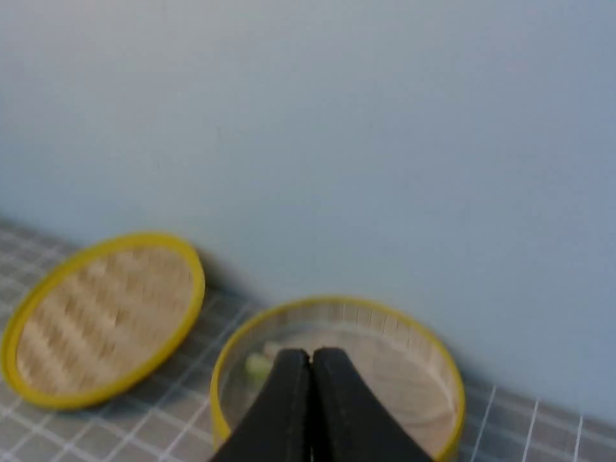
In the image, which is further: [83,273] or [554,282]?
[83,273]

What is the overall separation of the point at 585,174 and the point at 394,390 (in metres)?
0.281

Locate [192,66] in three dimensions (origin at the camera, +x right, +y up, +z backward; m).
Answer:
(-0.118, 0.168, -0.597)

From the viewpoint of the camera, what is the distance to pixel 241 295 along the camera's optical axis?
2.574ft

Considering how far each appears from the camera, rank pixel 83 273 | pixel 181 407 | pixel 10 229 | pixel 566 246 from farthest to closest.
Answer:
1. pixel 10 229
2. pixel 83 273
3. pixel 181 407
4. pixel 566 246

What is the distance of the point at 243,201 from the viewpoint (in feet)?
2.239

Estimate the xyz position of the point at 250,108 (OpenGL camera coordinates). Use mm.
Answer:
(-59, 126, -598)

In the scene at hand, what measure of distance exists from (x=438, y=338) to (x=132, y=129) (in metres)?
0.434

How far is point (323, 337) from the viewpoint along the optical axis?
66.8 centimetres

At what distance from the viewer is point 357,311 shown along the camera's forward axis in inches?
26.57

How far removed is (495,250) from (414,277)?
94mm

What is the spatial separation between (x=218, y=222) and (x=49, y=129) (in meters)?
0.264

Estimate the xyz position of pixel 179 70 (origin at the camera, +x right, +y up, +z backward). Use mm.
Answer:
(-134, 168, -608)

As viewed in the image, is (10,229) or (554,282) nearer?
(554,282)

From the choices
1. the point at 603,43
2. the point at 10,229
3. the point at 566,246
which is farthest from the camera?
the point at 10,229

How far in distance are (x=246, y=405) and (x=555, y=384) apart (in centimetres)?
32.6

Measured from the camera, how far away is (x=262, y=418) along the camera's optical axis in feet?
0.285

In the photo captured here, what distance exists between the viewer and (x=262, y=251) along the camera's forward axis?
715 mm

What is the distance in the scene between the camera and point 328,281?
69.1cm

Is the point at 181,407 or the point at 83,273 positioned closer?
the point at 181,407

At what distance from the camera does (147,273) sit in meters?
0.767

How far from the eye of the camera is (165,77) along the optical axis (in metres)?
0.624

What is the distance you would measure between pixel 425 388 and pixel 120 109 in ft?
1.535
